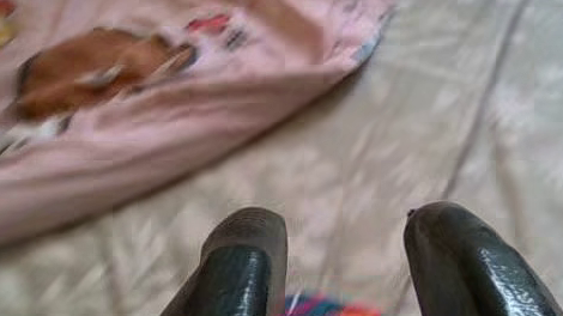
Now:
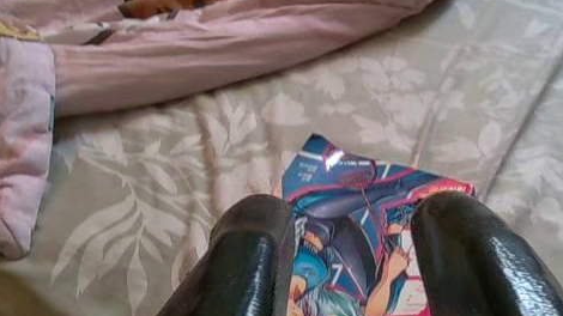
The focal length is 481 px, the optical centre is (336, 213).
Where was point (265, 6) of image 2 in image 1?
[167, 104]
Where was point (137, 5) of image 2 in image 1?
[27, 101]
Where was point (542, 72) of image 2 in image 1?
[450, 154]
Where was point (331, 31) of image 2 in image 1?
[237, 129]
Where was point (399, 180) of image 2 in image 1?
[306, 314]
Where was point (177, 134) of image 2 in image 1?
[81, 268]
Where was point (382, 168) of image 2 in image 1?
[290, 300]
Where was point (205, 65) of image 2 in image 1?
[104, 184]
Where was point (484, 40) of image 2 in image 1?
[394, 118]
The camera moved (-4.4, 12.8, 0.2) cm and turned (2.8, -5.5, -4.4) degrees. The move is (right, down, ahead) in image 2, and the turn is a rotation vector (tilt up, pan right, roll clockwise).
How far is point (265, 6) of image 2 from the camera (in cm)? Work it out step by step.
Match in image 1: (167, 104)
Lens distortion: small
Corrected for the turn = (167, 104) rotated by (-2.8, 5.5, 4.4) degrees = (226, 121)
Shift in y = 121 - 6 = 115 px
Pixels from centre = 121 - 213 = -92 px
Depth = (focal length * move down - pixels from centre * move ahead) / shift = (481 * 12.8 - (-92) * 0.2) / 115 = (6156.8 - (-18.4)) / 115 = 6175.2 / 115 = 53.7 cm
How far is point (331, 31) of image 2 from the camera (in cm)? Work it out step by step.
Match in image 1: (237, 129)
Lens distortion: small
Corrected for the turn = (237, 129) rotated by (-2.8, 5.5, 4.4) degrees = (291, 149)
Shift in y = 149 - 31 = 118 px
Pixels from centre = 149 - 213 = -64 px
Depth = (focal length * move down - pixels from centre * move ahead) / shift = (481 * 12.8 - (-64) * 0.2) / 118 = (6156.8 - (-12.8)) / 118 = 6169.6 / 118 = 52.3 cm
